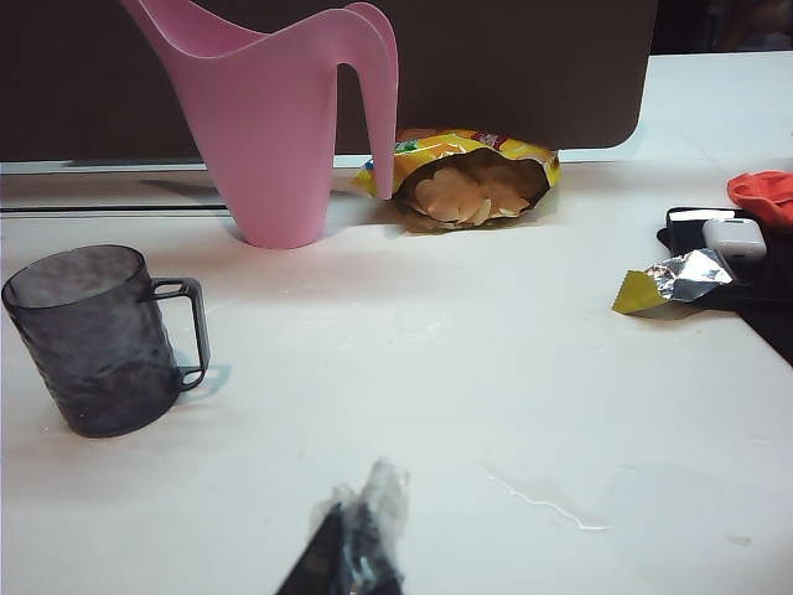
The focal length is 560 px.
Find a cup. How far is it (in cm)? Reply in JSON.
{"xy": [83, 310], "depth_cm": 30.9}
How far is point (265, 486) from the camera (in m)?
0.31
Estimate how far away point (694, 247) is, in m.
0.50
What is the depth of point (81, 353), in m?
0.32
